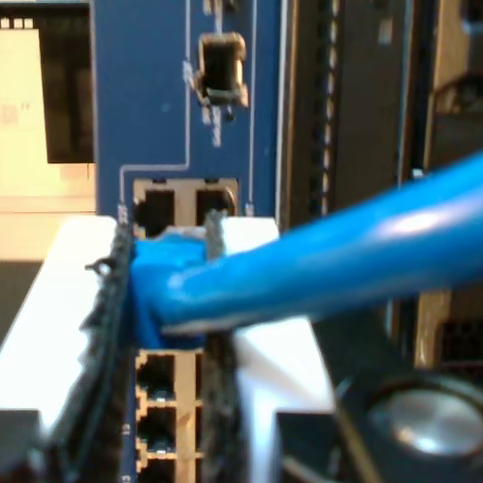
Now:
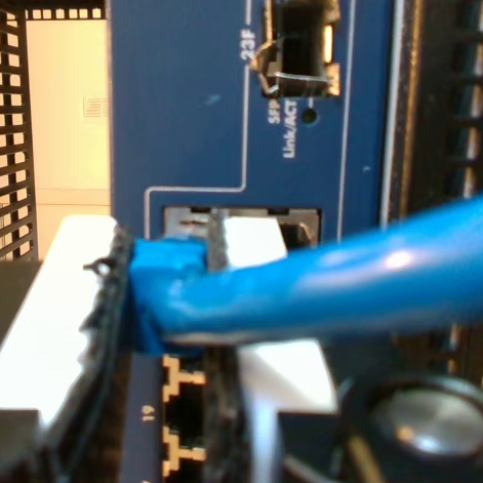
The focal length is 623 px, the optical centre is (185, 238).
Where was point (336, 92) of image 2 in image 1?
[245, 102]
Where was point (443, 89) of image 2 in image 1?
[309, 100]
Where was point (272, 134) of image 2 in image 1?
[205, 129]
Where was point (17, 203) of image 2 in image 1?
out of view
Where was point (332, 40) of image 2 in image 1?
[242, 69]
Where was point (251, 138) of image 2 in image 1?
[192, 132]
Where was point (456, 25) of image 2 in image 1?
[316, 61]
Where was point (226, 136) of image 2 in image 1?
[175, 131]
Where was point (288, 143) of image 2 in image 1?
[216, 135]
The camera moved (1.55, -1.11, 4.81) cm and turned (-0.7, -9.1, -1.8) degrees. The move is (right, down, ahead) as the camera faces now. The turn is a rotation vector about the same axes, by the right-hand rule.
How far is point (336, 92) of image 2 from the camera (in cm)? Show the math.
In image 1: (245, 102)
Lens distortion: small
Without the rotation = (245, 102) rotated by (0.7, 9.1, 1.8) degrees = (352, 93)
Parallax in x = 352 - 336 = 16 px
Pixels from centre = 352 - 185 = 167 px
Depth = (focal length · move right - pixels from centre · move ahead) / parallax = (623 · 1.55 - 167 · 4.81) / 16 = (965.65 - 803.27) / 16 = 162.38 / 16 = 10.1 cm
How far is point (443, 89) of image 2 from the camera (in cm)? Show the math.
In image 1: (309, 100)
Lens distortion: small
Without the rotation = (309, 100) rotated by (0.7, 9.1, 1.8) degrees = (421, 91)
Parallax in x = 421 - 443 = -22 px
Pixels from centre = 421 - 185 = 236 px
Depth = (focal length · move right - pixels from centre · move ahead) / parallax = (623 · 1.55 - 236 · 4.81) / (-22) = (965.65 - 1135.16) / (-22) = -169.51 / (-22) = 7.7 cm
